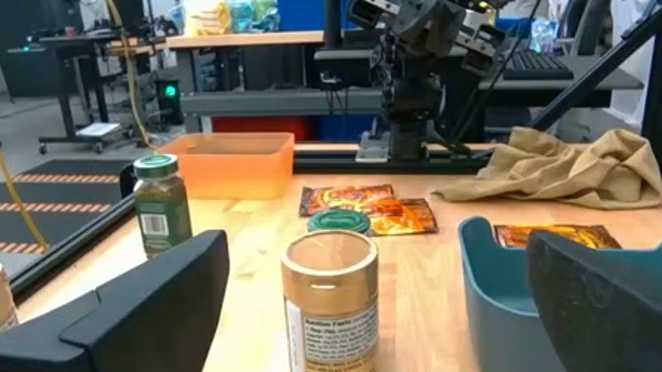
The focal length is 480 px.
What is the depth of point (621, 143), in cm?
63.5
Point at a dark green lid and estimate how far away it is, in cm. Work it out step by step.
Position in the image: (156, 165)
Endpoints: (134, 166), (176, 166)
Size in the image = 176 - 134 = 42 px
True size ≈ 4.2 cm
Distance from the camera = focal length × true size / size in the image = 480 × 4.2 / 42 = 48.0 cm
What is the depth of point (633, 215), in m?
0.576
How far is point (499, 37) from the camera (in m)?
0.573
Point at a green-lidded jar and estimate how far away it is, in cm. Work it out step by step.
Position in the image: (162, 209)
Endpoints: (136, 208), (187, 201)
Size in the image = √((187 - 136)² + (208 - 201)²) = 51 px
True size ≈ 5.2 cm
Distance from the camera = focal length × true size / size in the image = 480 × 5.2 / 51 = 48.9 cm
